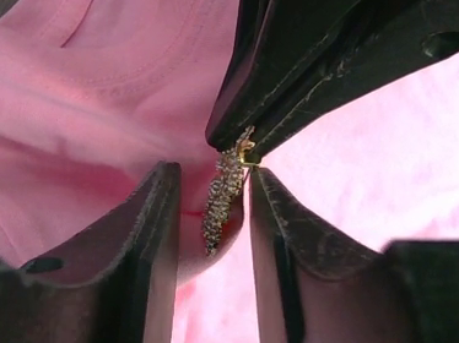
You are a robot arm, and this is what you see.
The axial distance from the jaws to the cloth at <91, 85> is 34 mm.
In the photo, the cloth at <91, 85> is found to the left of the gripper.
